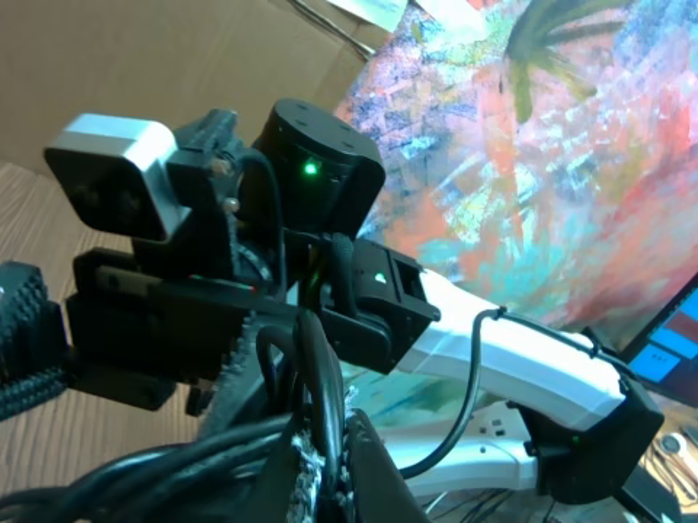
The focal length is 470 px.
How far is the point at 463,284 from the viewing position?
3.801 feet

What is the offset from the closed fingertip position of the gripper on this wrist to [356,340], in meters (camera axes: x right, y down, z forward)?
(0.008, 0.013, 0.185)

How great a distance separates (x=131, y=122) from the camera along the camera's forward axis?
171 mm

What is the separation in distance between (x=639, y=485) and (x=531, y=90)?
1.002m

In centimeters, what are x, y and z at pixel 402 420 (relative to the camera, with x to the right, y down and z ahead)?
(16.3, 49.3, 146.4)

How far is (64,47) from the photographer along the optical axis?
0.644m

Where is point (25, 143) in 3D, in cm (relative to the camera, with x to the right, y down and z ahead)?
(-49.8, -18.2, 71.0)

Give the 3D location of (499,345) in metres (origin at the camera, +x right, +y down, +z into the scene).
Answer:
(0.101, 0.056, 0.320)

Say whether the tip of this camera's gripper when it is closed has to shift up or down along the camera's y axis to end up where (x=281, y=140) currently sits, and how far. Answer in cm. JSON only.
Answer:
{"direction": "up", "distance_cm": 9.5}

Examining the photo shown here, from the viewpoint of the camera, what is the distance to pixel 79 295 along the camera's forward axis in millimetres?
216

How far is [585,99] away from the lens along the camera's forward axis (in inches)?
36.04

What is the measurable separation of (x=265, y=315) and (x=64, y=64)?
67.4cm

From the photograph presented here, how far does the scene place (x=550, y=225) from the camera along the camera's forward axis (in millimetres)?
1101

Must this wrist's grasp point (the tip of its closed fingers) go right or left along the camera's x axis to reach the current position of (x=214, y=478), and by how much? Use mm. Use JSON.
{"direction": "left", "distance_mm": 34}

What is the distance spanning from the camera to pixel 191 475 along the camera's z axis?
12.7cm

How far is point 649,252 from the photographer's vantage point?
124.9cm

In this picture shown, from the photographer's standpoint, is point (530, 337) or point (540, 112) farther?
point (540, 112)

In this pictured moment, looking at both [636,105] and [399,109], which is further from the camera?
[636,105]

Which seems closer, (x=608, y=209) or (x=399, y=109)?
(x=399, y=109)

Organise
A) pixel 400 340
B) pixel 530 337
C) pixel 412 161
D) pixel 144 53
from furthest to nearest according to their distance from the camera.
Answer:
pixel 412 161
pixel 144 53
pixel 530 337
pixel 400 340

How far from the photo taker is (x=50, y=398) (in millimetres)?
212

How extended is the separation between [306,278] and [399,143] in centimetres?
64.1

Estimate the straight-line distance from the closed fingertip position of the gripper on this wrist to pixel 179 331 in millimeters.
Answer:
128

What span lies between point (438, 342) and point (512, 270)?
3.023 ft

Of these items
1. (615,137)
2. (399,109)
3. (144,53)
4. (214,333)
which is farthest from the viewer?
(615,137)

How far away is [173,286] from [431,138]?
0.764 m

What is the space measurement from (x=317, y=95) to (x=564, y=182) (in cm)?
59.1
